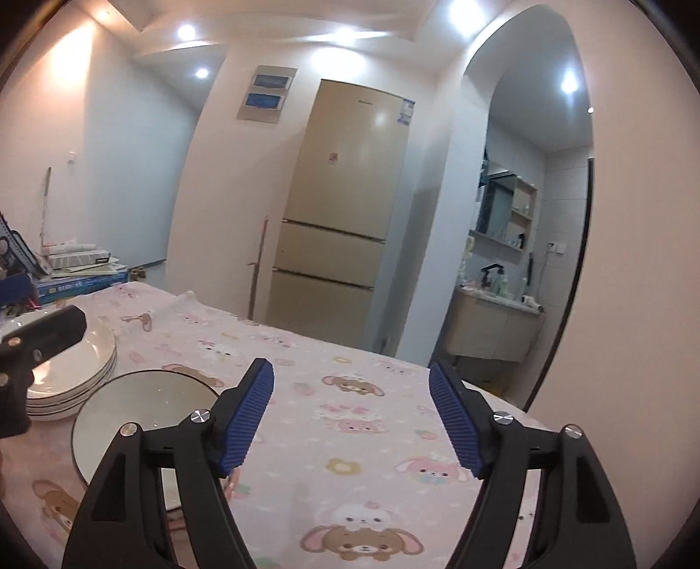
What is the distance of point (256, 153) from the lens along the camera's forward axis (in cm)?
157.2

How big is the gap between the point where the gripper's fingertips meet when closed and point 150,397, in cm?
14.8

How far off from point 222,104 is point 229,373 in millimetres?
2009

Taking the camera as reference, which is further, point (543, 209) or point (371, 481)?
point (543, 209)

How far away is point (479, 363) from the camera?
83.19 inches

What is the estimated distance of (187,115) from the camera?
2.61m

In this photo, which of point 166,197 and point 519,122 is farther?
point 166,197

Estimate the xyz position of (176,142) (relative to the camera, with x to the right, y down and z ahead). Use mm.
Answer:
(-2318, -2013, 2649)

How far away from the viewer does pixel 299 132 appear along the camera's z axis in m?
1.58

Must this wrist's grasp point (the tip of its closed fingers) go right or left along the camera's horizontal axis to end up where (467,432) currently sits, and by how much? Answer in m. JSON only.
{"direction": "right", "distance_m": 0.036}

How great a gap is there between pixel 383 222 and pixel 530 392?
1.74 meters

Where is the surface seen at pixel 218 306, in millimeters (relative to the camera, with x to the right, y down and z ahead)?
(-925, 96, 1744)

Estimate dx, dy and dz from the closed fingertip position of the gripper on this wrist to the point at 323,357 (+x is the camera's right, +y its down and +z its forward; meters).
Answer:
(-0.048, 0.082, 0.348)

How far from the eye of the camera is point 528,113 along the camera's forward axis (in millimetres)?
1416

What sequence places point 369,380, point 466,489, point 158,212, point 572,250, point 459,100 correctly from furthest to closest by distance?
point 158,212 > point 572,250 > point 459,100 > point 369,380 > point 466,489

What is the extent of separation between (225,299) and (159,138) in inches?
97.50

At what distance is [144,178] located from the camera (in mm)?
2278

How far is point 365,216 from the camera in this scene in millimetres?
1277

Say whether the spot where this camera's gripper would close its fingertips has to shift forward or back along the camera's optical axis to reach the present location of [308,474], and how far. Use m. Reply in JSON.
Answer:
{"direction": "forward", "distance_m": 0.082}

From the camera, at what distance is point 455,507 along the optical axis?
188 mm

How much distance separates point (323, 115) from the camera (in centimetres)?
113.7

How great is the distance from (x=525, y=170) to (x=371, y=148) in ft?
5.18

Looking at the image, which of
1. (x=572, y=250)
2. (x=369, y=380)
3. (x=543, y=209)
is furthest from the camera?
(x=543, y=209)

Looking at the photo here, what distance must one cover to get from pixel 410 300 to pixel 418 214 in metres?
0.56

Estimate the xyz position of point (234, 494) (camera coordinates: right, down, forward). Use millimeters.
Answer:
(-96, 168, 162)

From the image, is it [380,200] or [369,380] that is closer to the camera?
[369,380]

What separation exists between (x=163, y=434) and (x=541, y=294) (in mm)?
2355
